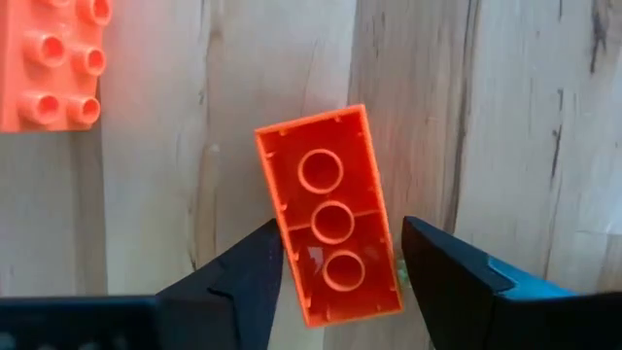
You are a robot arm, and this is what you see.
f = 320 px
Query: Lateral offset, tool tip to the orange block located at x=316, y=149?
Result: 0.4 inches to the left
